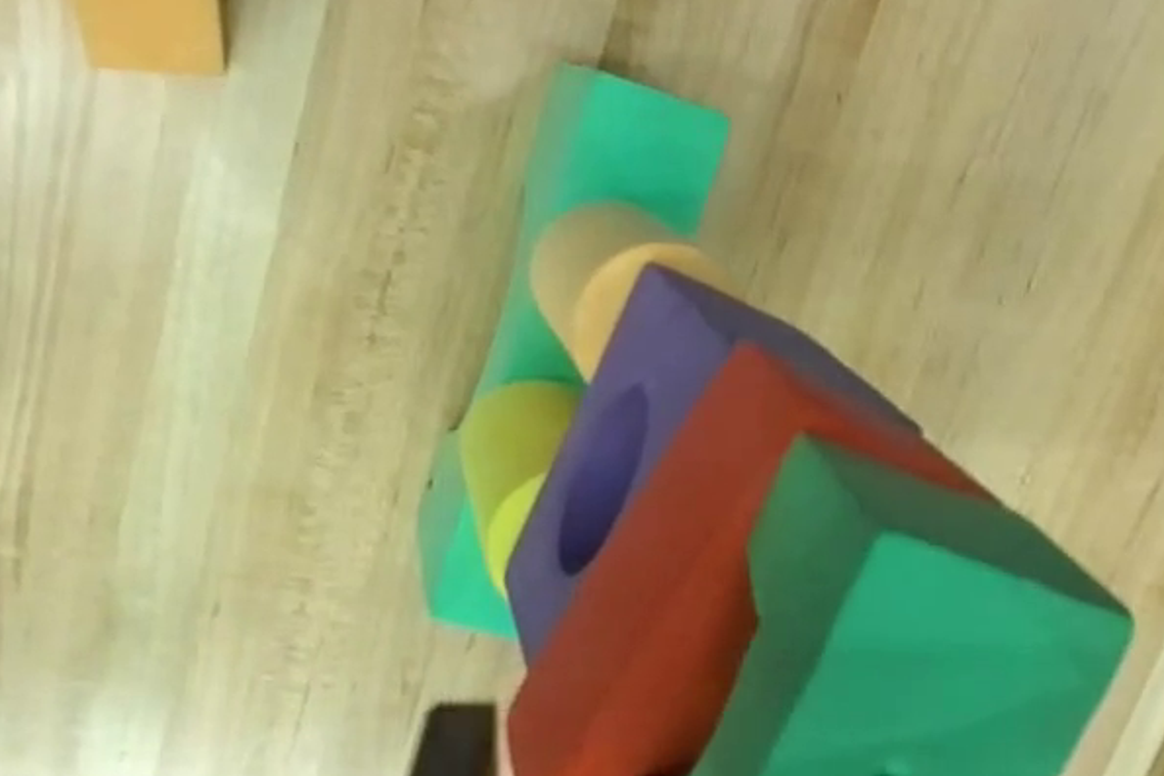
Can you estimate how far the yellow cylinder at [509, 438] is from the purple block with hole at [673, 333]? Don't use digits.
Ten centimetres

